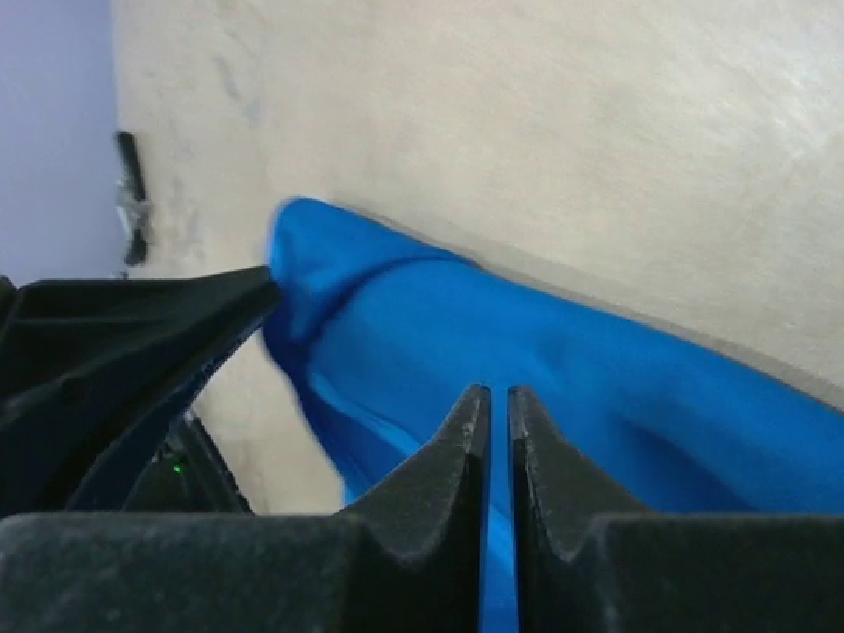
Operator: Compute the distance between the fingertips and the cloth at pixel (398,325). A rough figure will do.
Robot: approx. 3 inches
